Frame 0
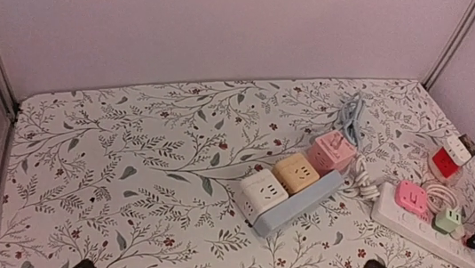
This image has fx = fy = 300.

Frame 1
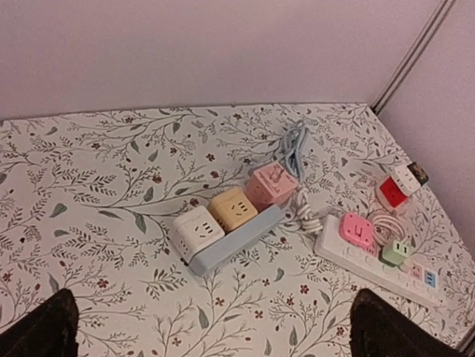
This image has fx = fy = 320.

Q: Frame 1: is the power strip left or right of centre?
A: right
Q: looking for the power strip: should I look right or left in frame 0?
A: right
